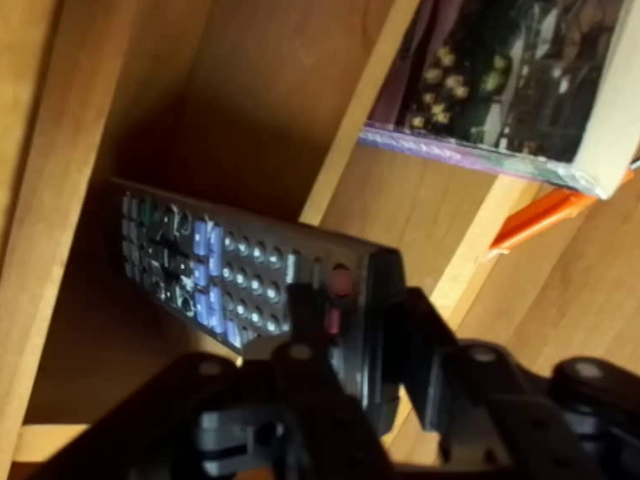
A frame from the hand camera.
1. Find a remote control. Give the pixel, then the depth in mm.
236,271, 207 mm
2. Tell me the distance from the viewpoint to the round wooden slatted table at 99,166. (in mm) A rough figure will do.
This photo doesn't show any round wooden slatted table.
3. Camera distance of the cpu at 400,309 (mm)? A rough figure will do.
I'd need a view that shows the cpu, and this one doesn't.
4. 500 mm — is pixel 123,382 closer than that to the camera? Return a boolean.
true
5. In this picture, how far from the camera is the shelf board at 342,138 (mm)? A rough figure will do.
Estimated at 218 mm.
